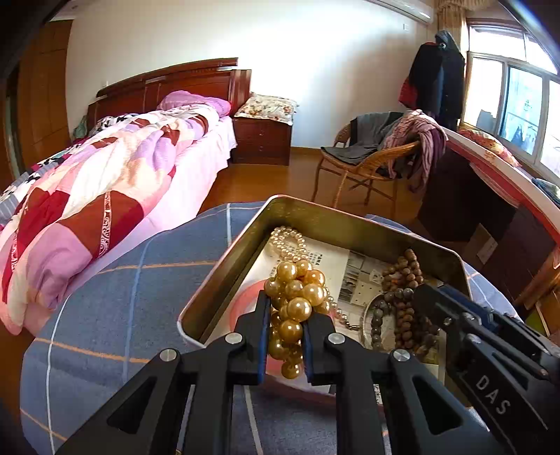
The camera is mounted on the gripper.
closer to camera (the surface at 366,328 vs the surface at 98,249) ... surface at 366,328
distance the surface at 98,249 to the surface at 220,287 (millimetres) ... 380
depth to the surface at 220,287 (millimetres) ... 144
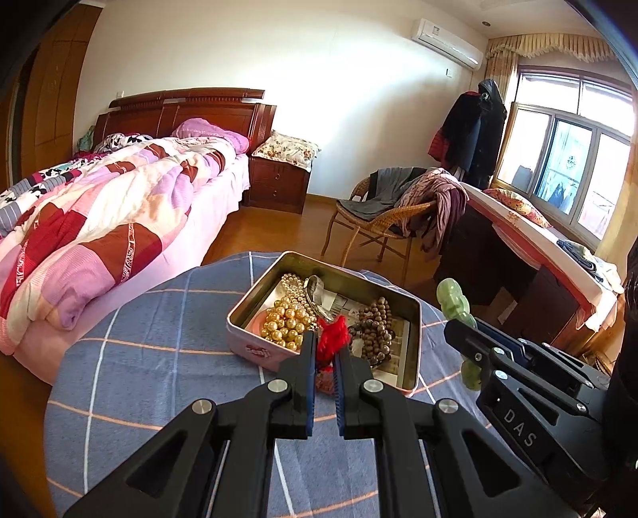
closer to camera (the surface at 232,185 vs the surface at 339,285) ... surface at 339,285
distance the surface at 271,422 to the surface at 134,273 (millimetres) ... 575
depth to the surface at 389,141 (millimetres) ... 2123
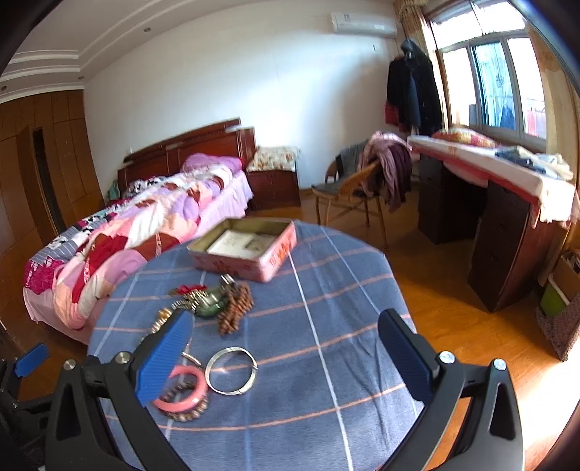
closer to camera (the surface at 371,208 vs the surface at 231,91) ... surface at 371,208
distance the surface at 112,141 to the surface at 114,188 (millimetres) ... 761
depth to the surface at 114,188 (millimetres) ... 2428
